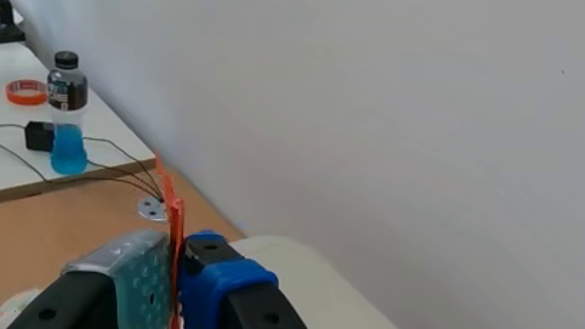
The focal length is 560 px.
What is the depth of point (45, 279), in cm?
85.6
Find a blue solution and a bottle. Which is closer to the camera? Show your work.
Blue solution: pixel (67, 156), depth: about 104.9 cm
Bottle: pixel (67, 85), depth: about 94.1 cm
Comparison: 94.1 < 104.9
Closer to the camera: bottle
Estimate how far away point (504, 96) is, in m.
0.557
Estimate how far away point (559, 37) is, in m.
0.502
